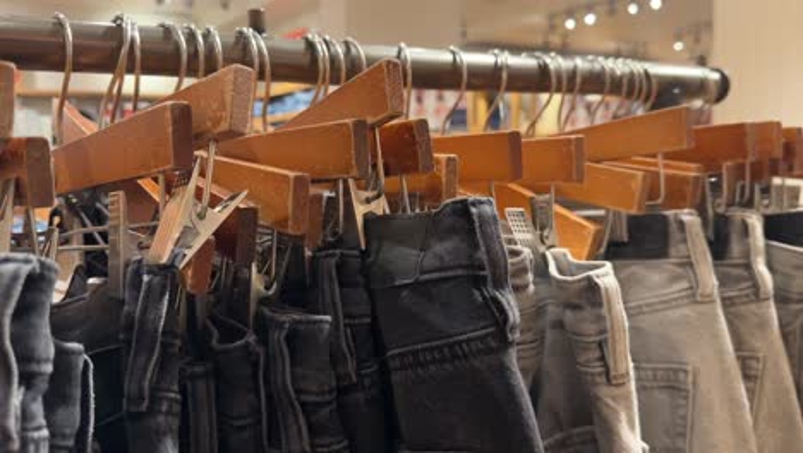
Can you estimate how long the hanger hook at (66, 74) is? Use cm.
Approx. 11 centimetres
